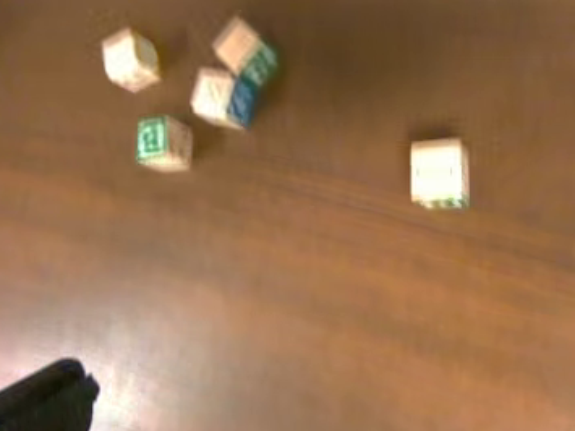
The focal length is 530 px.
camera to pixel (332, 297) distance pls
Report lengths in inches. A rough figure will do. approx. 14 in
how about pixel (533, 297), is it farther than 20 in from the camera no
which of pixel (36, 308) and pixel (326, 401) does the camera see from farther away pixel (36, 308)
